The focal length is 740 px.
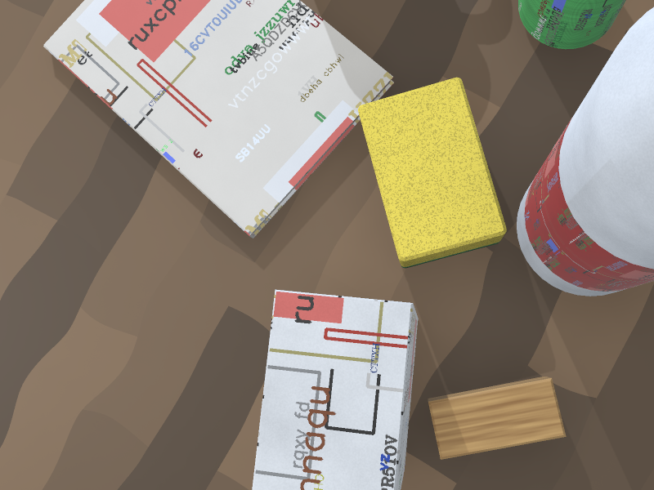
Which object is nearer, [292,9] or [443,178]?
[443,178]

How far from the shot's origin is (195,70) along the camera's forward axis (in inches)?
19.76

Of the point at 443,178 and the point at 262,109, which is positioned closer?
the point at 443,178

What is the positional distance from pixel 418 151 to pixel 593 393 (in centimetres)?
18.2

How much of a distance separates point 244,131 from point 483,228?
0.171 metres

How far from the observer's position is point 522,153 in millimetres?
476

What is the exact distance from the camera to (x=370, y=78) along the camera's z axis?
0.484 meters

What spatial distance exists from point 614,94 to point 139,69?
0.358 meters

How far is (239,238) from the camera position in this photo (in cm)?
49.4

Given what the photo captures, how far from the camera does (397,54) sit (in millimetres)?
496

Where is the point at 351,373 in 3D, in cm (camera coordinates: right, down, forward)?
(1.0, 5.4, 31.0)

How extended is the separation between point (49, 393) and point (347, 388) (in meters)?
0.273

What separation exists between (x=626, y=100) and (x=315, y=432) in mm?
176

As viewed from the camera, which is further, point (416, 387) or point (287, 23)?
point (287, 23)

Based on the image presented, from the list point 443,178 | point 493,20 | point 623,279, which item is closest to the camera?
point 623,279

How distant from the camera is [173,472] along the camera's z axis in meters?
0.478

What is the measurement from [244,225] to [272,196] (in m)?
0.026

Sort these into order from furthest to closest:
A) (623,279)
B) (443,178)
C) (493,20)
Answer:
(493,20), (443,178), (623,279)

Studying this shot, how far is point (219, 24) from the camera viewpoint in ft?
1.654

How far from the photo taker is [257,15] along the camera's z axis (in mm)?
502

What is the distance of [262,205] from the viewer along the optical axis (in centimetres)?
48.2

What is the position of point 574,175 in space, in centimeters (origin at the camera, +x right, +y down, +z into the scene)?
(9.7, -2.7, 29.0)

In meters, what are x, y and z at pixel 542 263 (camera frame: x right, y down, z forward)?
(0.125, 0.011, 0.428)
